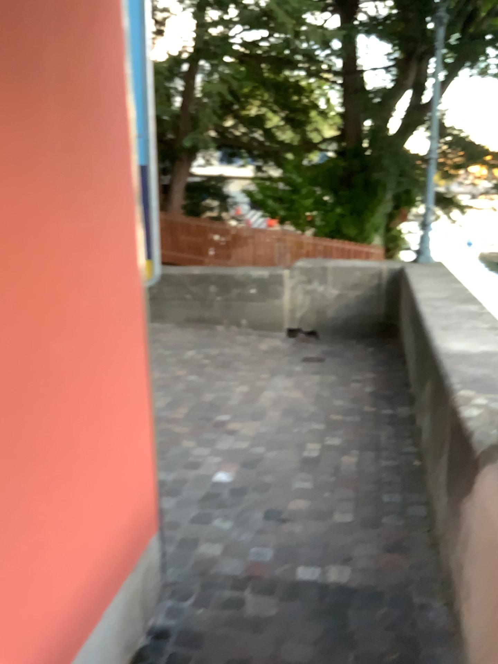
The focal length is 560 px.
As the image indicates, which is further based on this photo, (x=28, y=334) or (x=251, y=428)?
(x=251, y=428)

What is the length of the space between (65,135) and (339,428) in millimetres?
2657

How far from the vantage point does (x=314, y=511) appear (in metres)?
2.55

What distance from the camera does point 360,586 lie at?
2049mm

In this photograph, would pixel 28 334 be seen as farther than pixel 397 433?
No

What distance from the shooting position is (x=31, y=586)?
1.21m

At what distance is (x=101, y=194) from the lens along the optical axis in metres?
1.47

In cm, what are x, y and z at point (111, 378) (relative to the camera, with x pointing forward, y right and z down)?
(158, -39, 15)

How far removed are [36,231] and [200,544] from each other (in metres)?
1.59

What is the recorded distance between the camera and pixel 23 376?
1.15 m

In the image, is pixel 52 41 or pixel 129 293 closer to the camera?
pixel 52 41

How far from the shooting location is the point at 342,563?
218 centimetres

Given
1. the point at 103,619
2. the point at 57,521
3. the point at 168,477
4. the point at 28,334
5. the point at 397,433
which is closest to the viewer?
the point at 28,334

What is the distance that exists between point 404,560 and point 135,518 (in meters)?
1.10

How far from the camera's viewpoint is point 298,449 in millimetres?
3207

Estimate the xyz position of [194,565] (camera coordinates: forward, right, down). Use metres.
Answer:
(2.18, -0.21, 0.94)

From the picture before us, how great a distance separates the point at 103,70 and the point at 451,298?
10.0ft

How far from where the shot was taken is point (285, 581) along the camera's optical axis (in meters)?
2.08

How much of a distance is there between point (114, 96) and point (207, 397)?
2.81 m

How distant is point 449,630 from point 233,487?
1.21 metres

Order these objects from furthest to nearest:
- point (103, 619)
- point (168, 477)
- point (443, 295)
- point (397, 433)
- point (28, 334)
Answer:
point (443, 295) → point (397, 433) → point (168, 477) → point (103, 619) → point (28, 334)

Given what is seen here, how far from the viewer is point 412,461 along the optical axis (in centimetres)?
299

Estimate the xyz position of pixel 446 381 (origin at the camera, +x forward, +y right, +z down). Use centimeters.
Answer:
(220, 78, 22)
